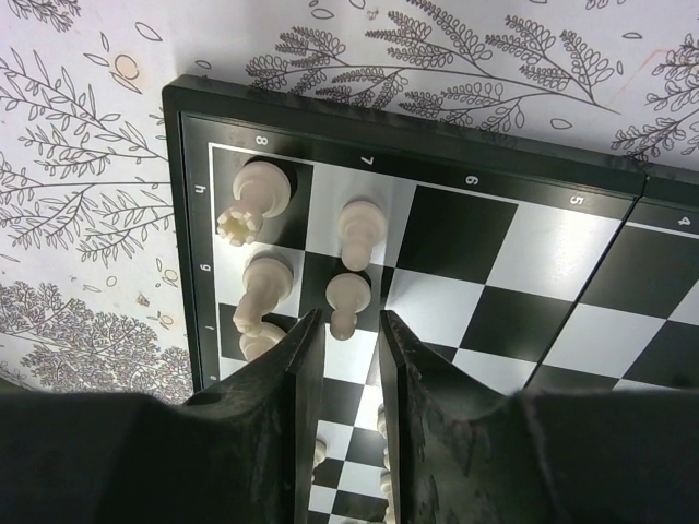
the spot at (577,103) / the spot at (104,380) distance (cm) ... 26
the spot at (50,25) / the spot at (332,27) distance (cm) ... 9
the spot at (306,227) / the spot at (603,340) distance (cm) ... 12
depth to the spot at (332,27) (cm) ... 12
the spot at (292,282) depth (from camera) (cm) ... 15
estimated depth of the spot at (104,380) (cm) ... 23
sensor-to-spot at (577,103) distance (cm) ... 13
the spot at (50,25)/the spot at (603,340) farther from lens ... spot at (603,340)
